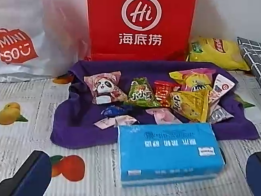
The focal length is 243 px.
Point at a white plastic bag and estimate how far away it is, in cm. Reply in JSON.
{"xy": [10, 31], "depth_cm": 43.0}
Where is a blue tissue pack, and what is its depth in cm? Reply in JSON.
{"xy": [169, 153], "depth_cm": 34.6}
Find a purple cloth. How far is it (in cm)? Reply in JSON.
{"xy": [74, 127], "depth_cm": 39.4}
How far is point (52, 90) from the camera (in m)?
0.52
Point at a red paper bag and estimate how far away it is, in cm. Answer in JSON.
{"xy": [142, 8], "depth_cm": 49.7}
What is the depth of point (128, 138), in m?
0.36
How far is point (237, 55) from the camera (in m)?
0.64
